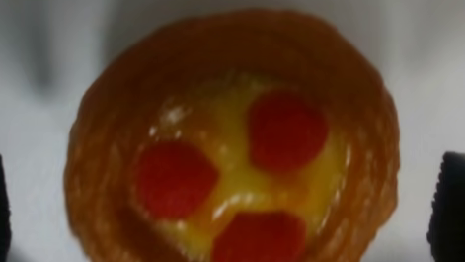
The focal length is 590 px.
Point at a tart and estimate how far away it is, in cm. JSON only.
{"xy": [232, 150], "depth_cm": 11.7}
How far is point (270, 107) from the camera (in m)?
0.116
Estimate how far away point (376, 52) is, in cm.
13.9
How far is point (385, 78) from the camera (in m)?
0.140
